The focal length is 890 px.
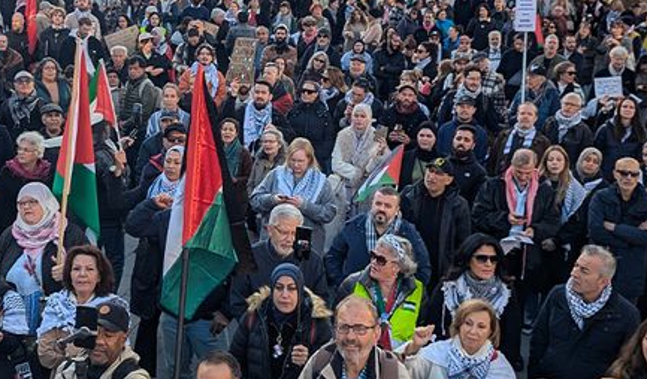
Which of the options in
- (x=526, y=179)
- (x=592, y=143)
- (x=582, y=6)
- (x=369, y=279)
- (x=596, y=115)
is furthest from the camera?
(x=582, y=6)

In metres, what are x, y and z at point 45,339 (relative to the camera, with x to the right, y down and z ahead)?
(-1.42, 0.77, 4.51)

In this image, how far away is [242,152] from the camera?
7.65m

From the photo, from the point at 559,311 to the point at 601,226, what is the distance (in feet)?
6.12

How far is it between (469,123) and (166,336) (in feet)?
11.5

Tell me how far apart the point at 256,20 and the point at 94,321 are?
12599 millimetres

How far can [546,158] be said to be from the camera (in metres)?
7.20

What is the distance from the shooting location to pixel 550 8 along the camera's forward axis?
20.4 metres

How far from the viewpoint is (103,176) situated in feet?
23.0

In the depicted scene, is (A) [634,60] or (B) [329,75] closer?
(B) [329,75]

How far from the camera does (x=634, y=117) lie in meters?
8.67

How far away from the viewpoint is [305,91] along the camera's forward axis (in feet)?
29.7

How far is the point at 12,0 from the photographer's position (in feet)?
58.9

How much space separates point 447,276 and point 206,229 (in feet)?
5.51

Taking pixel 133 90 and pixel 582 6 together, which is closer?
pixel 133 90

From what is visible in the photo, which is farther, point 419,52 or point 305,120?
point 419,52

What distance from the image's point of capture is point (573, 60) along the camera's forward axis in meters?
13.1

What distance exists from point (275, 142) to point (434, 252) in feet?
5.87

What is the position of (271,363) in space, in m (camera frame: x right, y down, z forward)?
(-0.28, 0.91, 4.72)

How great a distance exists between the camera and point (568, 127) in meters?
8.93

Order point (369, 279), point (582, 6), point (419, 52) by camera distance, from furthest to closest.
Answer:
point (582, 6) > point (419, 52) > point (369, 279)

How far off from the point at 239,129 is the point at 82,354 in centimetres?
514

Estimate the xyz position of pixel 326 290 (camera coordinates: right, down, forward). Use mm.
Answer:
(15, 613, 5477)
